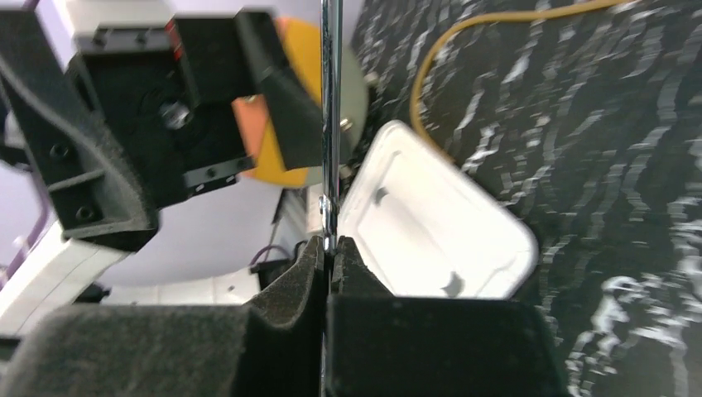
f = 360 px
How far away from the viewer does the point at column 508, row 254 sit?
[a] 35.5 cm
[b] 19.5 cm
a
please estimate depth for the point at column 406, row 20
[a] 54.2 cm
[b] 34.5 cm
a
Depth estimate for the point at column 497, row 199, please.
[a] 19.1 cm
[b] 38.0 cm
b
Estimate, in the real 3D scene, the distance from the point at column 665, row 55 to the point at column 497, row 199.
[a] 17.6 cm
[b] 11.4 cm
[c] 7.3 cm
a
Is it the case that the point at column 188, row 179 lies farther from the camera than the point at column 430, row 68?
[a] No
[b] Yes
a
Tell me the distance between the camera and the point at column 382, row 157.
[a] 115.4 cm
[b] 25.1 cm
[c] 247.6 cm
[d] 53.8 cm
d
camera to the point at column 665, row 55 distance pls
[a] 57.8 cm
[b] 27.5 cm
b
